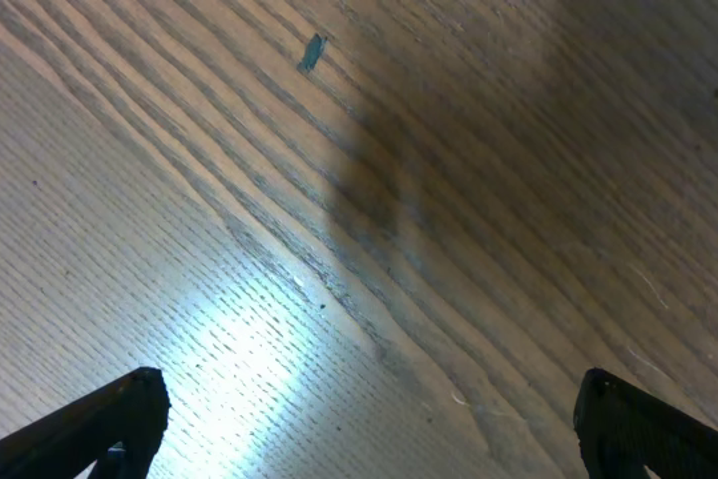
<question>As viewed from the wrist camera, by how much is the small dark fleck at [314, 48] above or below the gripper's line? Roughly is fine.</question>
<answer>Looking through the wrist camera, the vertical separation between the gripper's forward line and the small dark fleck at [314, 48] is 66 millimetres up.</answer>
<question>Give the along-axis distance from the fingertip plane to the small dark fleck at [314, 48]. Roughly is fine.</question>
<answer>The fingertips would come level with the small dark fleck at [314, 48] after a forward move of 108 millimetres.</answer>
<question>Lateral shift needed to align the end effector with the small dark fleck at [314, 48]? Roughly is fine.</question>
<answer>Relative to the jaws, the side-to-side position of the small dark fleck at [314, 48] is 18 millimetres to the left.</answer>
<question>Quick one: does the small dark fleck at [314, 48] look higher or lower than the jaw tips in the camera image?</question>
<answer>In the camera image, the small dark fleck at [314, 48] appears higher than the jaw tips.</answer>
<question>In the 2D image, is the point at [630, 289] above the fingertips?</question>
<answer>Yes.</answer>
